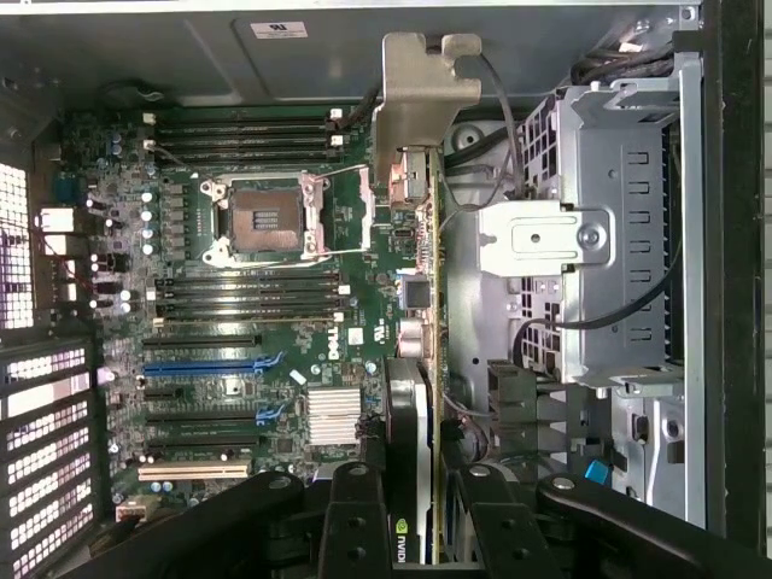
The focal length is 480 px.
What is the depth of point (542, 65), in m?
0.327
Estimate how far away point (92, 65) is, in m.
0.307
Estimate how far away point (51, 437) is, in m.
0.326
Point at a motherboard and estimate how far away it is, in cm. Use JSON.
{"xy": [258, 276], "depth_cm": 37.8}
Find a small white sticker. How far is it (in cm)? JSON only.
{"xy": [267, 30], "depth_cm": 27.1}
